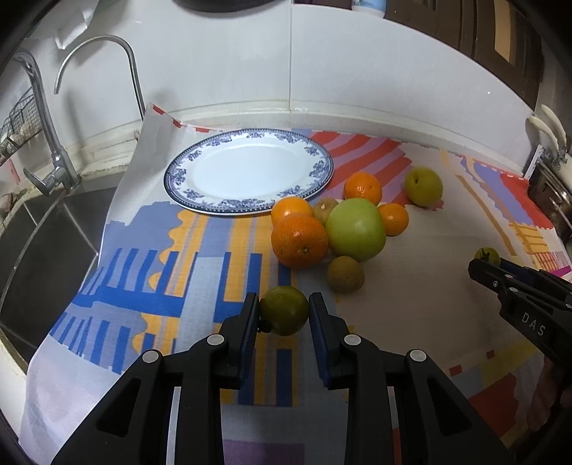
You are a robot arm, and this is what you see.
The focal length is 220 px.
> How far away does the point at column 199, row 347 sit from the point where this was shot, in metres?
0.071 metres
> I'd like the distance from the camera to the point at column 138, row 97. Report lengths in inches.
8.4 inches
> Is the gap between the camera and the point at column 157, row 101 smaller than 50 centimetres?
yes
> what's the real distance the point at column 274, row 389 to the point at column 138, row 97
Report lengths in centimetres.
37.6 centimetres
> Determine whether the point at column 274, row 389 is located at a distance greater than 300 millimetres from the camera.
no
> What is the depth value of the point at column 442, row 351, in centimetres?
12.1 centimetres
